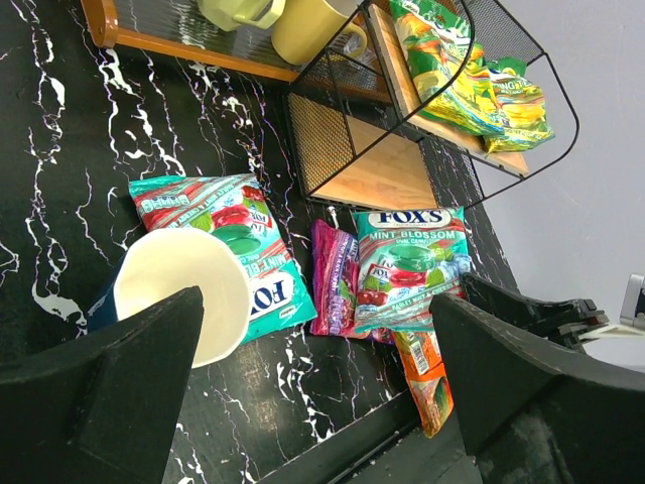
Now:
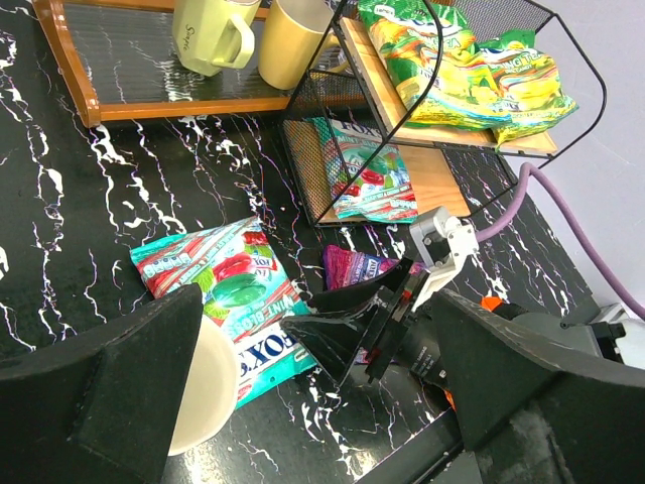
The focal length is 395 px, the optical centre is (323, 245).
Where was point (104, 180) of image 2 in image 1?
[108, 105]
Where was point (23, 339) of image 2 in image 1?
[6, 244]
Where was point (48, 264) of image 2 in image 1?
[41, 174]
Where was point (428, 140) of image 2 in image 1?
[434, 134]
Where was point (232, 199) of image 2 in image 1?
[232, 154]
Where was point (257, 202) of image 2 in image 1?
[255, 163]
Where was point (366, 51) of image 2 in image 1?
[390, 40]
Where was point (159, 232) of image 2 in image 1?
[159, 169]
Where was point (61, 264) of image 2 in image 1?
[55, 177]
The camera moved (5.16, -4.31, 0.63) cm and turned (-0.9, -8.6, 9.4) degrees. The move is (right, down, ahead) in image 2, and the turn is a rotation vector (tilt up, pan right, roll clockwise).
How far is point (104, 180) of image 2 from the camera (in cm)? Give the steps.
In image 1: (108, 105)
Lens distortion: small
With the camera's turn undone = (108, 105) rotated by (0.9, 8.6, -9.4) degrees = (160, 138)
Disparity in x = 160 - 104 = 56 px
Pixels from centre = 160 - 323 = -163 px
Depth = (focal length × move right - pixels from centre × move ahead) / disparity = (395 × 5.16 - (-163) × 0.63) / 56 = (2038.2 - (-102.69)) / 56 = 2140.89 / 56 = 38.2 cm
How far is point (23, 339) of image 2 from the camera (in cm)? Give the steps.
In image 1: (6, 244)
Lens distortion: small
With the camera's turn undone = (6, 244) rotated by (0.9, 8.6, -9.4) degrees = (97, 280)
Disparity in x = 97 - 23 = 74 px
Pixels from centre = 97 - 323 = -226 px
Depth = (focal length × move right - pixels from centre × move ahead) / disparity = (395 × 5.16 - (-226) × 0.63) / 74 = (2038.2 - (-142.38)) / 74 = 2180.58 / 74 = 29.5 cm
